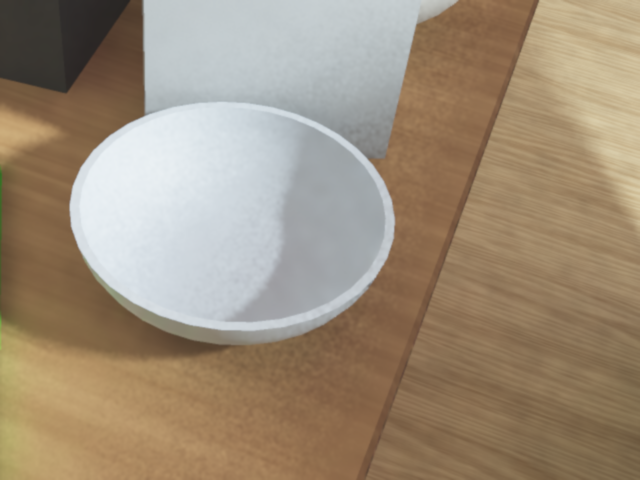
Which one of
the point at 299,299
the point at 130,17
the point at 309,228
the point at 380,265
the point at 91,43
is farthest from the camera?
the point at 130,17

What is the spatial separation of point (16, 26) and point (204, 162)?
0.311 ft

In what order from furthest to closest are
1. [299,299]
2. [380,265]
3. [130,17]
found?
[130,17] → [299,299] → [380,265]

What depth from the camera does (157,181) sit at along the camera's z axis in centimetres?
33.7

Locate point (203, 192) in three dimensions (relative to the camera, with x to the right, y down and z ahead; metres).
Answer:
(-0.043, -0.017, 0.344)

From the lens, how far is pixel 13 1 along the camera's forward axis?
0.356m

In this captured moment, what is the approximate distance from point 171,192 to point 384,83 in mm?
89

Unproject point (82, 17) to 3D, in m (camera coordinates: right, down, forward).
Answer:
(-0.097, -0.090, 0.380)

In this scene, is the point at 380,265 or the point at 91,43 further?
the point at 91,43

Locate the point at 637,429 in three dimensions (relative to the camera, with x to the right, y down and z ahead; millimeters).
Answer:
(369, 220, 1085)

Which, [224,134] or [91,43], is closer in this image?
[224,134]

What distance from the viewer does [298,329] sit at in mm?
280

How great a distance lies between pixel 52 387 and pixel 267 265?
0.083 meters

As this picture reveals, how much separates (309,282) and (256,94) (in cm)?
7.5

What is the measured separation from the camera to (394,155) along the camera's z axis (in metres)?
0.382

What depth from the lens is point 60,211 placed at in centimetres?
33.7

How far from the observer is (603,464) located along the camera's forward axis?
1046 mm

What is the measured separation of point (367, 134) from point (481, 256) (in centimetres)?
90.5

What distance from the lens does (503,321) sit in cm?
117.4

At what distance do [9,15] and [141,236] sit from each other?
10.9 centimetres

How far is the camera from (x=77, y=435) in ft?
0.905

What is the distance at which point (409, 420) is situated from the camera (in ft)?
3.460
